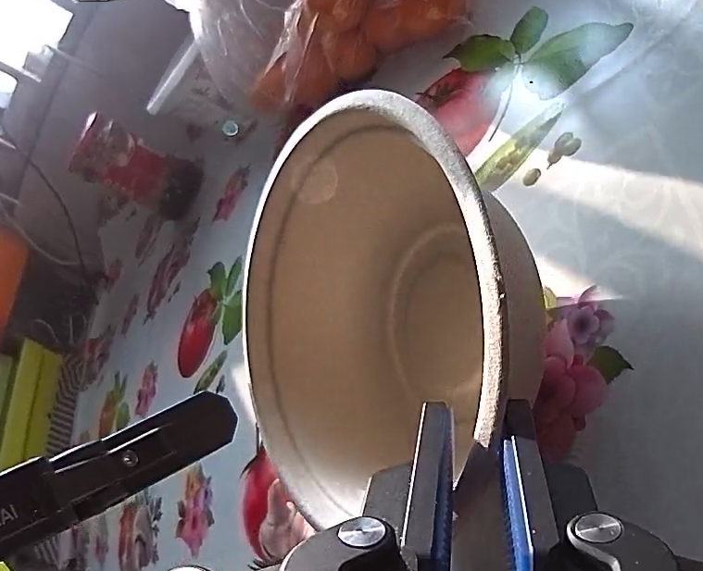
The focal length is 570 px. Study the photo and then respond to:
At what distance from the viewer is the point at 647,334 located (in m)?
0.137

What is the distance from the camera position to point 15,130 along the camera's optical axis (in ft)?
2.329

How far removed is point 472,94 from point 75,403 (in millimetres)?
785

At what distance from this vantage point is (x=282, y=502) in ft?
0.821

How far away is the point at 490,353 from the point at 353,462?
0.323ft

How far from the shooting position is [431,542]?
81mm

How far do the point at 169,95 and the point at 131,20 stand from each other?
212 millimetres

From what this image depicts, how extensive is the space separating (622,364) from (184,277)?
41.5 centimetres

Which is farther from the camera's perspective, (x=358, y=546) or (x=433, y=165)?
(x=433, y=165)

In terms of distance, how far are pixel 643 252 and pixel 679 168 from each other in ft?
0.093

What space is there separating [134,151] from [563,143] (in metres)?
0.464

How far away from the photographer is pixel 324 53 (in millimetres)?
331

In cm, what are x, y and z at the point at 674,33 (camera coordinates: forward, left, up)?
(15.8, -10.7, 8.7)

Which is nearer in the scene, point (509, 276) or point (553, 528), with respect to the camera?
point (553, 528)

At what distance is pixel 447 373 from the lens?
0.178m

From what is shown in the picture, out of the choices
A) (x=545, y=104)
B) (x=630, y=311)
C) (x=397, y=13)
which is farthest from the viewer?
(x=397, y=13)

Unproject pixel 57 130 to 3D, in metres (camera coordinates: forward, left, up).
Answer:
(0.700, 0.418, 0.207)

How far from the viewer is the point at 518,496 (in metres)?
0.087

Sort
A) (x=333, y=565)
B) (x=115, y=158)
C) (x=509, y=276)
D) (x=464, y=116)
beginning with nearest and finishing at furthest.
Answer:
(x=333, y=565), (x=509, y=276), (x=464, y=116), (x=115, y=158)

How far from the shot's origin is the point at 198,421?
0.176m

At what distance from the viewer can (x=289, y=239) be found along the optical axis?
8.14 inches

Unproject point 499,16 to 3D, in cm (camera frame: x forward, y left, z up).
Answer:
(25.1, -6.8, 13.3)
